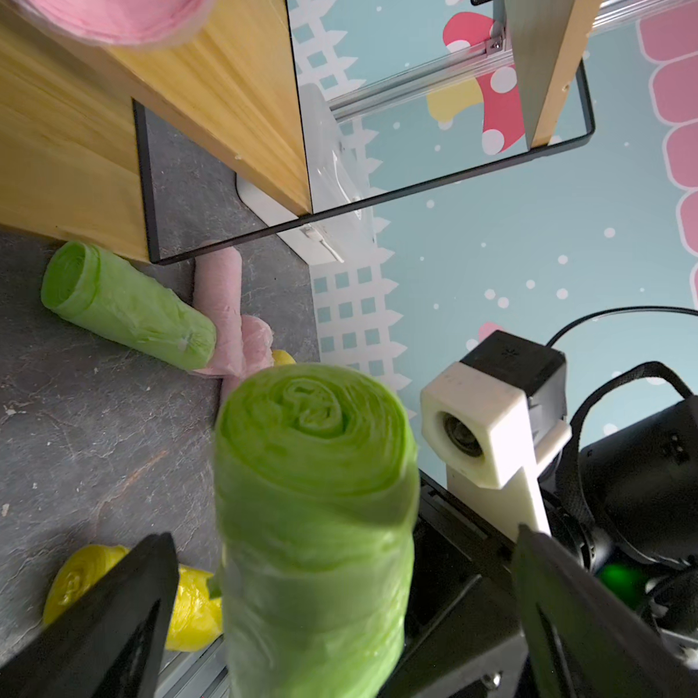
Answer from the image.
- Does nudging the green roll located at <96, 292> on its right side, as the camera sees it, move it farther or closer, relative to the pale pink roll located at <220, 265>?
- farther
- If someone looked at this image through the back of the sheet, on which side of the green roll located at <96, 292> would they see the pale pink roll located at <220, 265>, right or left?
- left
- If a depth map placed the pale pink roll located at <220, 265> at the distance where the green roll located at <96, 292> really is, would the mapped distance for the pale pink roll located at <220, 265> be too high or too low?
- too low
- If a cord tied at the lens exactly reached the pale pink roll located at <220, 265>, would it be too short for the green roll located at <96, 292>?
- no
